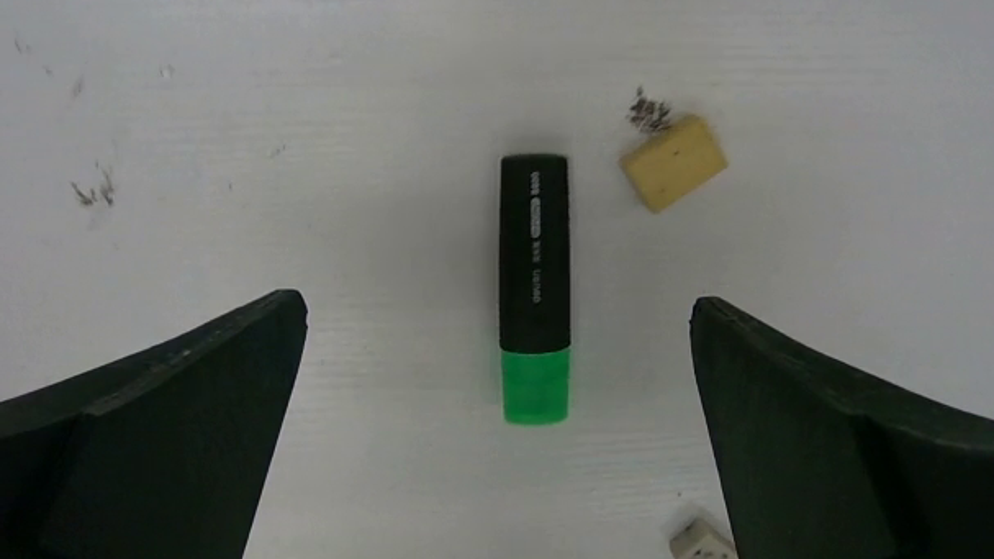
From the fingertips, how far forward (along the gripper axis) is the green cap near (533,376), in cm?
2.9

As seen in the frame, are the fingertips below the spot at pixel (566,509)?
nope

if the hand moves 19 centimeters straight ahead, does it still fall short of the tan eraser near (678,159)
nope

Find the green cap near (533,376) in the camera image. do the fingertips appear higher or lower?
higher

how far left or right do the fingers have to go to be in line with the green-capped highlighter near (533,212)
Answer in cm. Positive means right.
1.0

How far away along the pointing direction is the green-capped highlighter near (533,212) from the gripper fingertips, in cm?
6.5

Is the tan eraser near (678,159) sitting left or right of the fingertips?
right

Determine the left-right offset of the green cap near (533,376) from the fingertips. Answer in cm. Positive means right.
1.1

